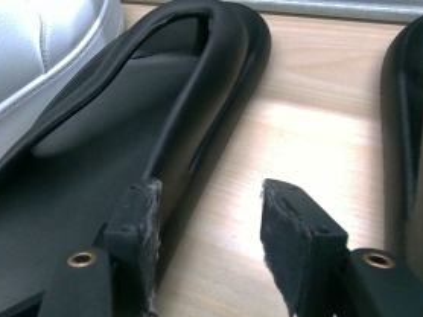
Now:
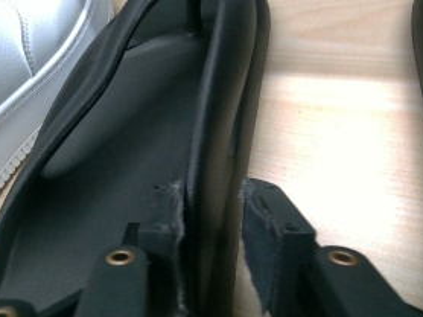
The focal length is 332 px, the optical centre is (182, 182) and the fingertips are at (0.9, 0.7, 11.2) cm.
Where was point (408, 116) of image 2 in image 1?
[370, 150]
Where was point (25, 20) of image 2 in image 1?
[44, 22]
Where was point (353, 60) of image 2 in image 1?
[331, 96]
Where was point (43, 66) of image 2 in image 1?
[55, 65]
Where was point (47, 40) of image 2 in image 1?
[62, 42]
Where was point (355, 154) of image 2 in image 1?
[323, 177]
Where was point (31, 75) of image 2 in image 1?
[43, 72]
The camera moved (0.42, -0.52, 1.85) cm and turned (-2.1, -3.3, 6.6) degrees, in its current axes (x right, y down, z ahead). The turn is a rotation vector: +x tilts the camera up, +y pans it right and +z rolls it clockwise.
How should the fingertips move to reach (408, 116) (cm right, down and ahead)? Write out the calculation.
Match in image 1: (370, 150)
Lens distortion: small
Corrected for the turn = (370, 150) rotated by (2.1, 3.3, -6.6) degrees = (391, 113)
Shift in x = 391 − 408 = -17 px
Pixels from centre = 391 − 182 = 209 px
Depth = (focal length × move right − pixels from centre × move ahead) / shift = (332 × 0.42 − 209 × 1.85) / (-17) = (139.44 − 386.65) / (-17) = -247.21 / (-17) = 14.5 cm
Right of the camera ≈ 10.0 cm
Down from the camera ≈ -2.9 cm
From the fingertips = (right, down, depth) − fingertips = (10.0, -2.9, 14.5) − (0.9, 0.7, 11.2) = (9.1, -3.6, 3.3) cm
Between the fingers? no
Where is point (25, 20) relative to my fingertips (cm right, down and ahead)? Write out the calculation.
Match in image 1: (44, 22)
Lens distortion: small
Corrected for the turn = (44, 22) rotated by (2.1, 3.3, -6.6) degrees = (46, 27)
Shift in x = 46 − 25 = 21 px
Pixels from centre = 46 − 182 = -136 px
Depth = (focal length × move right − pixels from centre × move ahead) / shift = (332 × 0.42 − (-136) × 1.85) / 21 = (139.44 − (-251.6)) / 21 = 391.04 / 21 = 18.6 cm
Right of the camera ≈ -8.9 cm
Down from the camera ≈ -9.2 cm
From the fingertips = (right, down, depth) − fingertips = (-8.9, -9.2, 18.6) − (0.9, 0.7, 11.2) = (-9.8, -9.9, 7.4) cm
Between the fingers? no
